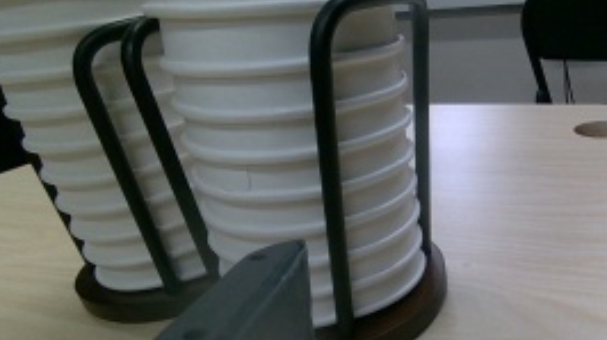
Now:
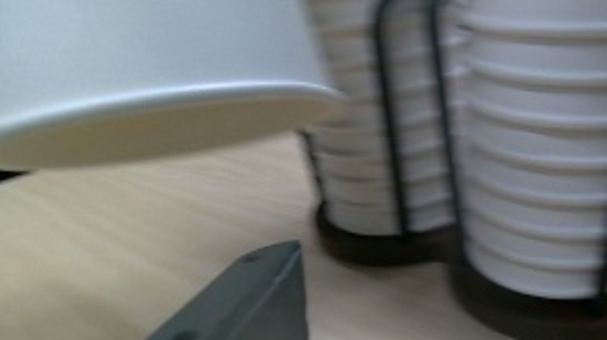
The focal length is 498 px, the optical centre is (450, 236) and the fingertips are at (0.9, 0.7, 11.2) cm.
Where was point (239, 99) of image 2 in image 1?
out of view
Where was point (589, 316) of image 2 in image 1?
out of view
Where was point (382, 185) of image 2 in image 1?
[137, 237]
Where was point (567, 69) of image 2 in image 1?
[252, 107]
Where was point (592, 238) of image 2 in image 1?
[323, 265]
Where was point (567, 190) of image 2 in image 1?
[286, 222]
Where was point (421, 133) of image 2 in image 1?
[161, 181]
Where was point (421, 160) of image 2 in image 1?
[170, 208]
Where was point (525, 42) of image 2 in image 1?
[210, 83]
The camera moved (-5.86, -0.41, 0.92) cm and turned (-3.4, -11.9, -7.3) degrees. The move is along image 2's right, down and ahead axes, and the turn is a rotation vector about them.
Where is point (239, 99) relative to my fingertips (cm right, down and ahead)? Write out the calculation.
Match in image 1: out of view, so can't triangulate
Depth ~ 12.4 cm
Right of the camera = (x - centre x) * depth / focal length = (239 - 450) * 12.4 / 498 = -5.3 cm
Down from the camera = (y - centre y) * depth / focal length = (99 - 236) * 12.4 / 498 = -3.4 cm
Offset = (right, down, depth) - fingertips = (-5.3, -3.4, 12.4) - (0.9, 0.7, 11.2) = (-6.2, -4.1, 1.2) cm
Between the fingers? no
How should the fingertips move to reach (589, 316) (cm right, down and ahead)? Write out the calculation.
Match in image 1: out of view, so can't triangulate
Depth ~ 18.8 cm
Right of the camera = (x - centre x) * depth / focal length = (589 - 450) * 18.8 / 498 = 5.2 cm
Down from the camera = (y - centre y) * depth / focal length = (316 - 236) * 18.8 / 498 = 3.0 cm
Offset = (right, down, depth) - fingertips = (5.2, 3.0, 18.8) - (0.9, 0.7, 11.2) = (4.3, 2.3, 7.6) cm
Between the fingers? no
